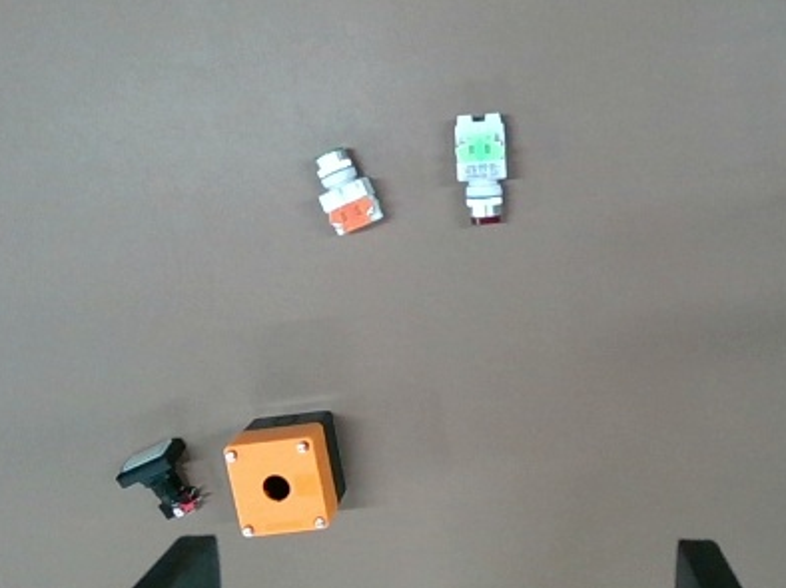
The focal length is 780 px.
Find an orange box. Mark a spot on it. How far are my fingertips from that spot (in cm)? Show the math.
Where the fingertips would meet: pixel (448, 583), depth ≈ 16.4 cm
Orange box: pixel (284, 467), depth ≈ 60.2 cm
Forward = object depth − fingertip depth = 60.2 − 16.4 = 43.8 cm
Right of the fingertips ≈ -15.6 cm
Down from the fingertips ≈ 7.5 cm
Straight-line distance = √(forward² + right² + down²) = √(43.8² + (-15.6)² + 7.5²) = 47.1 cm
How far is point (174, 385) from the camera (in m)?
0.65
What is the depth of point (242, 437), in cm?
61.6
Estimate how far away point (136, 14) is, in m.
0.60
